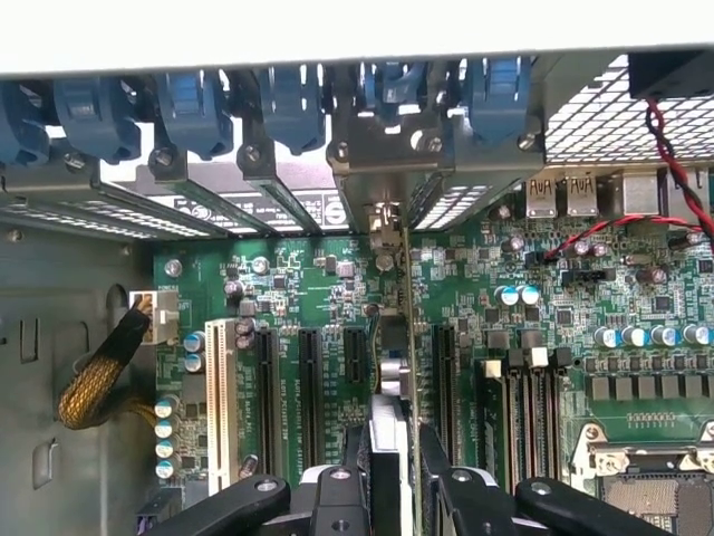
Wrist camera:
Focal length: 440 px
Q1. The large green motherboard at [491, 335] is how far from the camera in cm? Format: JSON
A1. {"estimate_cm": 20.3}

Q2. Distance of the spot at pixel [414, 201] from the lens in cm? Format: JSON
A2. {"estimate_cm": 13.2}

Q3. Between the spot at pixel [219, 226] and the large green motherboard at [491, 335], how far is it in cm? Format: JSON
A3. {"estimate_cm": 13.0}

